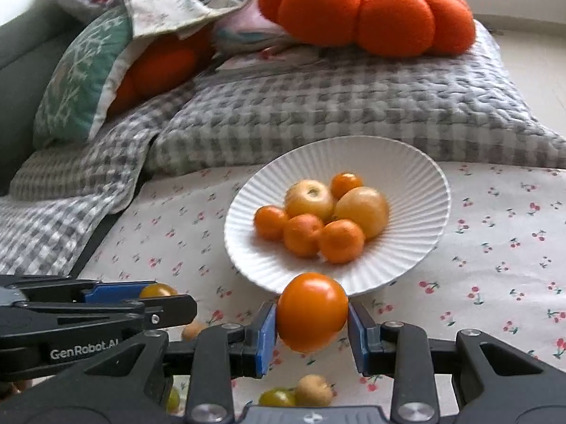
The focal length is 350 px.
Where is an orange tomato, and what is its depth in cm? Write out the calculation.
Location: (312, 311)
Edges: (287, 345), (333, 280)
Apparent size = √((333 − 287)² + (345 − 280)²) = 80 px
Physical size ≈ 3.3 cm
Distance = focal length × physical size ÷ apparent size = 350 × 3.3 ÷ 80 = 14.4 cm
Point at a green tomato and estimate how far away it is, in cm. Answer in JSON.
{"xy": [278, 397], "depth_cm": 22.7}
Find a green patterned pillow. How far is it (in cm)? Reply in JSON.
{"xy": [79, 83], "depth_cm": 49.1}
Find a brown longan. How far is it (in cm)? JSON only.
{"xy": [313, 390], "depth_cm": 22.8}
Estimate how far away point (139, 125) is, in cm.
52.1
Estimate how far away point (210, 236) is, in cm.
39.7
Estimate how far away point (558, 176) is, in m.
0.329
